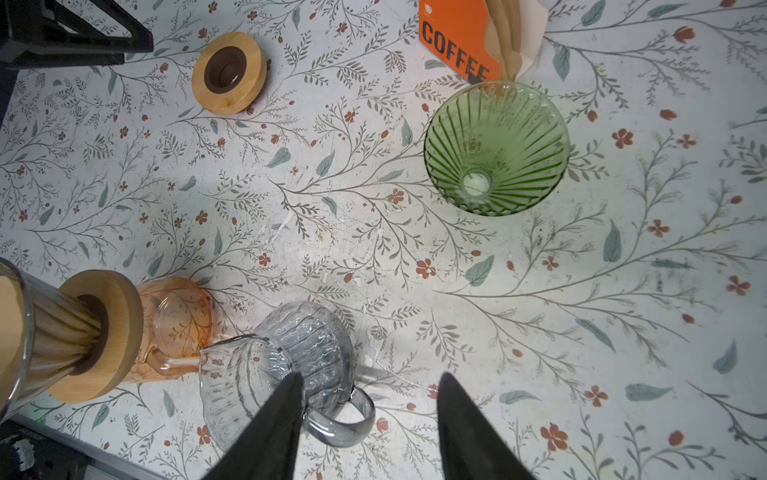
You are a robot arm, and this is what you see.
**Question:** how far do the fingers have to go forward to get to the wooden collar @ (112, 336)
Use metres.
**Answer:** 0.099 metres.

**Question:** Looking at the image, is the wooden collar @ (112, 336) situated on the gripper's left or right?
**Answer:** Left.

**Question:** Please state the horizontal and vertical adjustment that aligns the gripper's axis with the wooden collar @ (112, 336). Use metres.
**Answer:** 0.205 metres to the left / 0.079 metres down.

